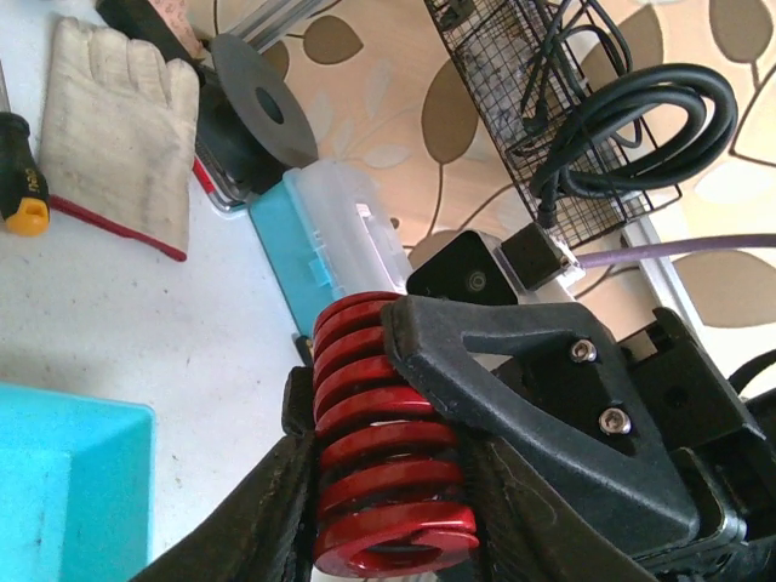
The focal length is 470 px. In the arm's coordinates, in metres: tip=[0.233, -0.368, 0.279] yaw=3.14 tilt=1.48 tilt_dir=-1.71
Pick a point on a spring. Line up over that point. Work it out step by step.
Spring: pixel (394, 515)
Going straight down, the gripper lands at: (399, 463)
Gap right in the image ≈ -0.011 m
Gap up in the image ≈ -0.019 m
Image right, in the arm's axes = (cos(yaw), sin(yaw)) = (cos(3.14), sin(3.14)) = (-1.000, 0.002)
Image up, in the arm's axes = (-sin(yaw), cos(yaw)) = (-0.002, -1.000)
Move = gap right × image right + gap up × image up = -0.011 × (-1.000, 0.002) + (-0.019) × (-0.002, -1.000) = (0.011, 0.019) m
Goal = tip + move = (0.233, -0.368) + (0.011, 0.019) = (0.244, -0.349) m
Distance to move = √(0.011² + 0.019²) = 0.022 m
Lined up already (within 0.02 m)? 0.022 ≥ 0.02, so no
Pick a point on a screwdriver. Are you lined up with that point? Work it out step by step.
Screwdriver: pixel (22, 182)
Going straight down, the gripper lands at: (399, 463)
Gap right in the image ≈ -0.111 m
Gap up in the image ≈ 0.247 m
Image right, in the arm's axes = (cos(yaw), sin(yaw)) = (cos(3.14), sin(3.14)) = (-1.000, 0.002)
Image up, in the arm's axes = (-sin(yaw), cos(yaw)) = (-0.002, -1.000)
Move = gap right × image right + gap up × image up = -0.111 × (-1.000, 0.002) + 0.247 × (-0.002, -1.000) = (0.111, -0.247) m
Goal = tip + move = (0.233, -0.368) + (0.111, -0.247) = (0.344, -0.615) m
Distance to move = √(0.111² + (-0.247)²) = 0.271 m
Lined up (within 0.02 m)? 0.271 ≥ 0.02, so no
